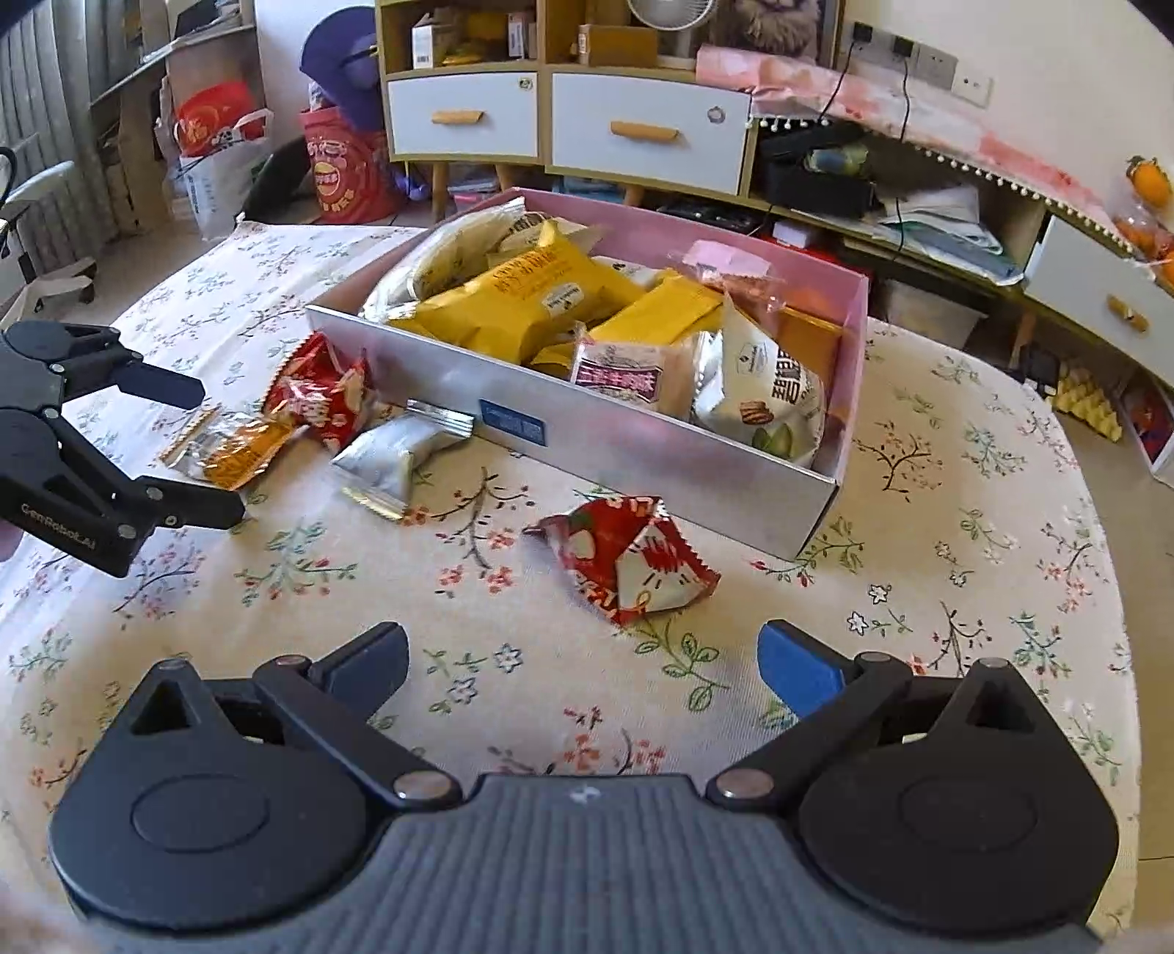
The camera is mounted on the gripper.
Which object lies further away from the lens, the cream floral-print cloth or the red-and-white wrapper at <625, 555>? The cream floral-print cloth
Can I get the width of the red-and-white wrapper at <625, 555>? 3.7 cm
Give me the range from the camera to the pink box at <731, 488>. 18.9 cm
